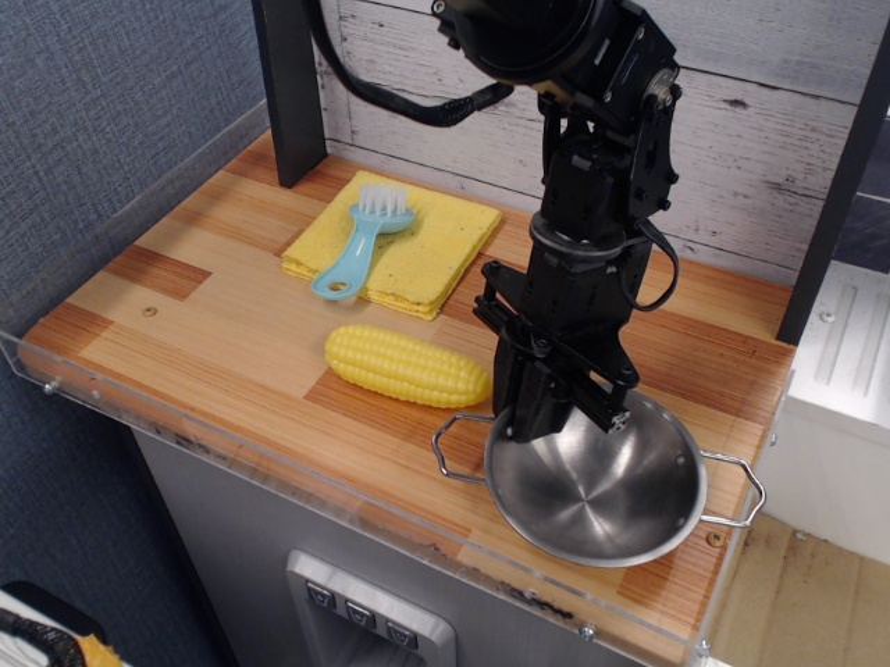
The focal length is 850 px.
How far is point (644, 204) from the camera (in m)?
0.339
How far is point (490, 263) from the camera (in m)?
0.411
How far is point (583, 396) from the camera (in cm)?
36.7
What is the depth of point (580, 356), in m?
0.357
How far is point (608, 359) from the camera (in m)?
0.358
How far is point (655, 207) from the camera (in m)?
0.349
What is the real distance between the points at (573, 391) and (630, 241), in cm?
7.0
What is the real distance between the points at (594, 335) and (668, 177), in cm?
7.4
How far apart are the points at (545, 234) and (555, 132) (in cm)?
4.1
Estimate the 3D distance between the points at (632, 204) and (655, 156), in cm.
2.1
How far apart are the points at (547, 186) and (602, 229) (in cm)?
2.9
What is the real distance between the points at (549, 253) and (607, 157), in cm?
4.4
